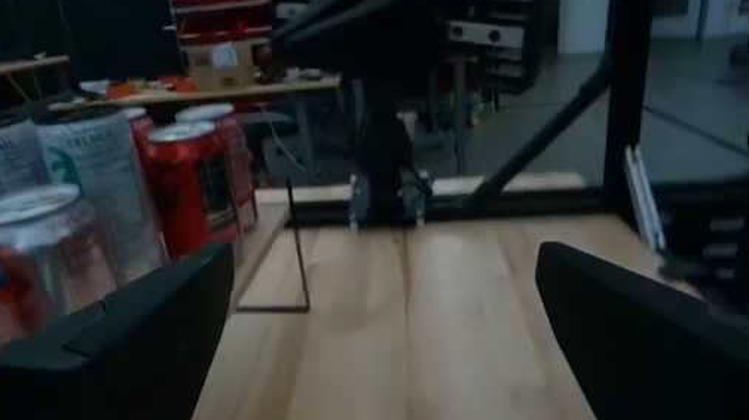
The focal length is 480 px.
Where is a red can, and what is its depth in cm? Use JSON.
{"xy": [186, 146], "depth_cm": 36.7}
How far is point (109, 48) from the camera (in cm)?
405.1
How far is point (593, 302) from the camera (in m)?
0.087
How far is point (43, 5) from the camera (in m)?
4.153
